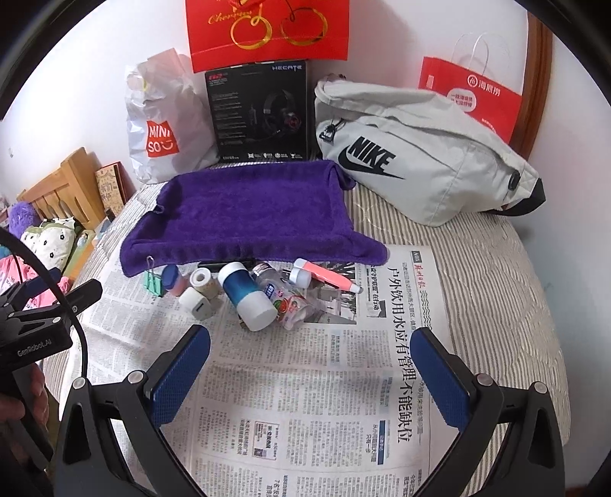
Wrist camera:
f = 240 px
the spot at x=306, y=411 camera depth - 19.1 cm
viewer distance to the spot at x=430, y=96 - 27.7 cm
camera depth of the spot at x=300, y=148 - 47.1 cm
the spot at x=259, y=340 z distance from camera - 24.6 cm
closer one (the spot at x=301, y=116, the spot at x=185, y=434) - the spot at x=185, y=434
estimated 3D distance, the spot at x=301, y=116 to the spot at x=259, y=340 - 41.4 cm
